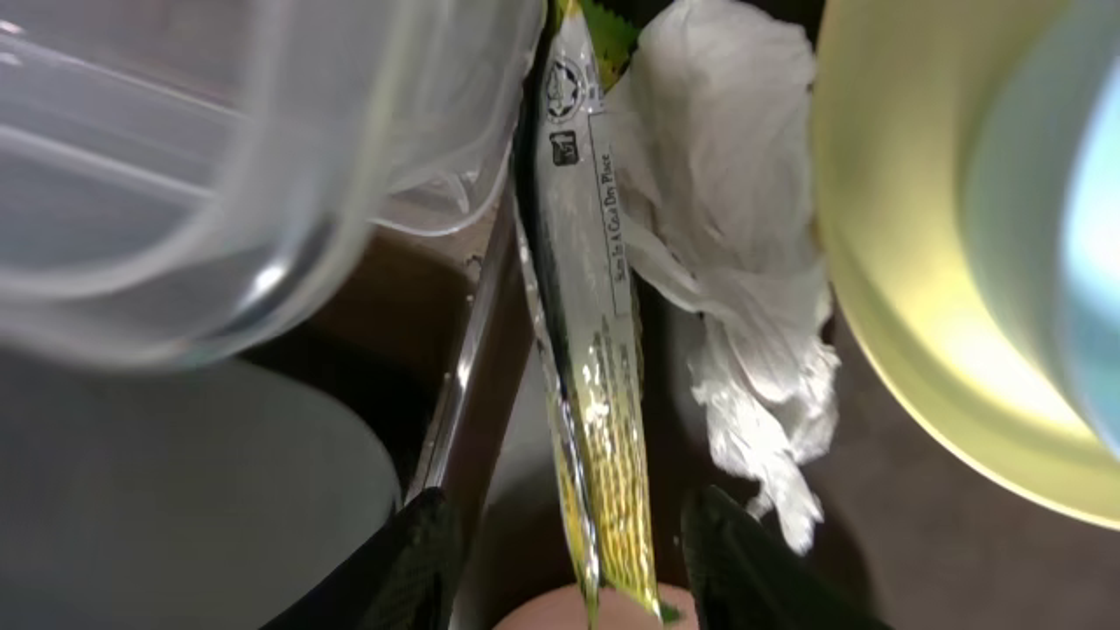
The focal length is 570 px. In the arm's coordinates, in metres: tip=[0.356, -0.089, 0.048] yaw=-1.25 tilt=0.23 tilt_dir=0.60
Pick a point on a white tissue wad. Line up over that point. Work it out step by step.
White tissue wad: pixel (709, 97)
Going straight down, the gripper lands at: (564, 472)
Offset right in the picture: about 0.027 m
Offset up in the picture: about 0.071 m
Picture right, in the arm's axes = (cos(yaw), sin(yaw)) = (cos(-1.25), sin(-1.25)) = (0.315, -0.949)
Picture up, in the arm's axes = (-sin(yaw), cos(yaw)) = (0.949, 0.315)
Move = offset right * picture right + offset up * picture up = 0.027 * (0.315, -0.949) + 0.071 * (0.949, 0.315) = (0.076, -0.003) m
Target = tip + move = (0.356, -0.089) + (0.076, -0.003) = (0.432, -0.092) m
Distance to move = sqrt(0.076^2 + (-0.003)^2) = 0.076 m
Lined up before the move (within 0.02 m)? 0.076 >= 0.02, so no
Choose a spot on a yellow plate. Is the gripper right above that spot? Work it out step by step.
Yellow plate: pixel (919, 58)
Going straight down, the gripper lands at: (564, 472)
Offset right in the picture: about 0.071 m
Offset up in the picture: about 0.080 m
Picture right, in the arm's axes = (cos(yaw), sin(yaw)) = (cos(-1.25), sin(-1.25)) = (0.315, -0.949)
Picture up, in the arm's axes = (-sin(yaw), cos(yaw)) = (0.949, 0.315)
Move = offset right * picture right + offset up * picture up = 0.071 * (0.315, -0.949) + 0.080 * (0.949, 0.315) = (0.098, -0.042) m
Target = tip + move = (0.356, -0.089) + (0.098, -0.042) = (0.454, -0.131) m
Distance to move = sqrt(0.098^2 + (-0.042)^2) = 0.107 m
Lined up (within 0.02 m)? 0.107 >= 0.02, so no
